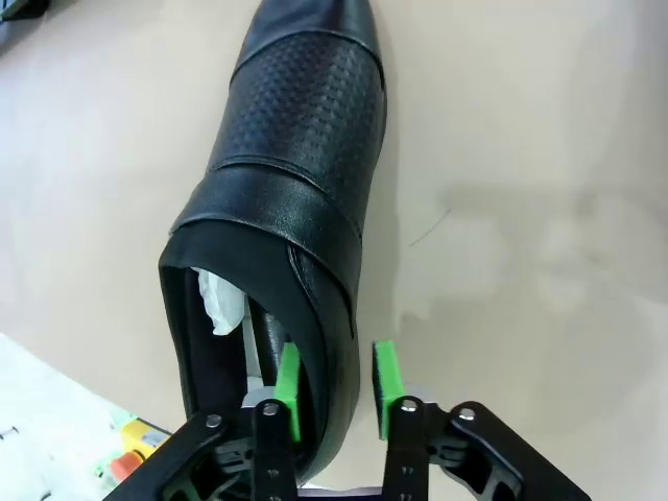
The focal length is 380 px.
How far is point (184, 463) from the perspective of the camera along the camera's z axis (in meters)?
0.080

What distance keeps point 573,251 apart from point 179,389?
277 millimetres

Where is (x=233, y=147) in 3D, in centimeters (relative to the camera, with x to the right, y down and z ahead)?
(-3.8, -4.2, 13.6)

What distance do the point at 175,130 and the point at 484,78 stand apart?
19.5 centimetres

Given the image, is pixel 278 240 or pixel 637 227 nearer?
pixel 278 240

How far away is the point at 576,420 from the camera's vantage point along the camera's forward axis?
6.86 inches

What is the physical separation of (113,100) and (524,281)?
316mm

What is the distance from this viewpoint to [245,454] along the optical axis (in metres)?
0.095

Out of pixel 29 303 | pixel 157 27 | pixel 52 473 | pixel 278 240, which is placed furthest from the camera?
pixel 52 473

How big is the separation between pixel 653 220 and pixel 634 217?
1.4 centimetres

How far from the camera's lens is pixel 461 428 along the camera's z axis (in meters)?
0.093

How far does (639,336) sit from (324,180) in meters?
0.189

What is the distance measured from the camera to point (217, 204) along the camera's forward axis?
0.385 feet

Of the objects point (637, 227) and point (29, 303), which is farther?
point (29, 303)

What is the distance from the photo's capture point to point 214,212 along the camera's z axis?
0.381 feet

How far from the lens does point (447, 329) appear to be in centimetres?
19.4

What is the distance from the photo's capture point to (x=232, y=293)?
138mm

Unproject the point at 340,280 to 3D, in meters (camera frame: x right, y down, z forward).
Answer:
(0.002, 0.007, 0.130)

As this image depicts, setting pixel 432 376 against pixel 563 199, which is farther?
pixel 432 376

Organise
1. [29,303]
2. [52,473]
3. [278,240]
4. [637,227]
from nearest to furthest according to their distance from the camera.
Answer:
1. [278,240]
2. [637,227]
3. [29,303]
4. [52,473]

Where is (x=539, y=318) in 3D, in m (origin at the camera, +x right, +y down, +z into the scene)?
(0.107, 0.032, 0.177)

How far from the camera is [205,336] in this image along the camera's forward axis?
0.143 m

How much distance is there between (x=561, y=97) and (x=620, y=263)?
0.301 ft
